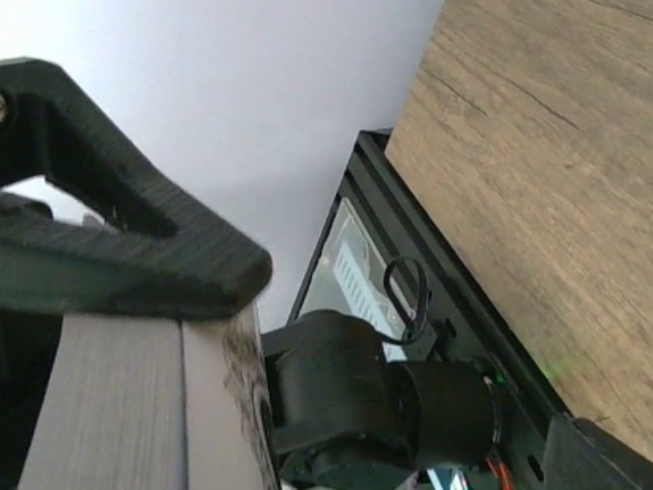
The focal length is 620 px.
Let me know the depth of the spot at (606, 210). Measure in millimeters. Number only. 315
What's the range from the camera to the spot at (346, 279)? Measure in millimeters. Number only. 594
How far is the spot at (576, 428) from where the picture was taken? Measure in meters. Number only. 0.085
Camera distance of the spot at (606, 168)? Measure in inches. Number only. 12.5
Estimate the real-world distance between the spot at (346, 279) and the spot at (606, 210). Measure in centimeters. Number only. 31.0
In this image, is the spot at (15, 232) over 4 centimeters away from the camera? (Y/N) Y.
